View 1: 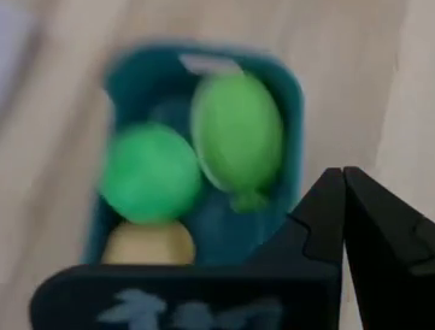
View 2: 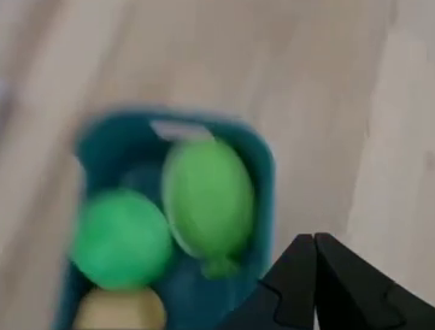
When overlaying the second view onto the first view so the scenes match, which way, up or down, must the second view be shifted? Up
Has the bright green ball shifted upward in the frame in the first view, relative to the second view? Yes
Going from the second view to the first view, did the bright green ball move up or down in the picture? Up
